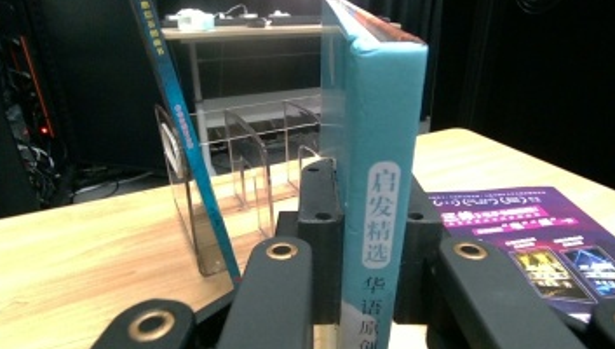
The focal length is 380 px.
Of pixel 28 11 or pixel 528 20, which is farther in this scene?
pixel 28 11

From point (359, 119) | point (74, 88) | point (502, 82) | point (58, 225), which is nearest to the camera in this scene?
point (359, 119)

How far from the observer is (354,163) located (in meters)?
0.064

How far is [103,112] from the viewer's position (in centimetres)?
175.3

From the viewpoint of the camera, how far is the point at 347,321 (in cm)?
7.7

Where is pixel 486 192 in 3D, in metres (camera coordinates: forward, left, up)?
(0.448, -0.216, -0.022)

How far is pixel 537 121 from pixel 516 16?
0.420 m

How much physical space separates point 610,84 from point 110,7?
1826mm

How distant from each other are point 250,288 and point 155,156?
1885 millimetres

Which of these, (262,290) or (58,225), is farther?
(58,225)

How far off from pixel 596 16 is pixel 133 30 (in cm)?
167.4

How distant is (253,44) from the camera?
1.936 m

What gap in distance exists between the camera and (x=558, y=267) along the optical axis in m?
0.322

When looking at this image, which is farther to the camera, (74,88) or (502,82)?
(74,88)

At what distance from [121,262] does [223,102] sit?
5.337ft

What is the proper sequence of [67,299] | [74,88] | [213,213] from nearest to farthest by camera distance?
1. [213,213]
2. [67,299]
3. [74,88]

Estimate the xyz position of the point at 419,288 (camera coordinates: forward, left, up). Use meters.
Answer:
(0.081, -0.024, -0.025)

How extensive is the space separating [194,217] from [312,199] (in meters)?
0.279

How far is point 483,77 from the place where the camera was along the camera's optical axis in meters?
1.513

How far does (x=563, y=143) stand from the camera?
135.6 centimetres

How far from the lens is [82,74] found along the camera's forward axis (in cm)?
168.0

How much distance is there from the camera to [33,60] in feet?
5.349

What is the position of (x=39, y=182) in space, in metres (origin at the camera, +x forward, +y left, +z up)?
(1.495, 1.048, -0.031)
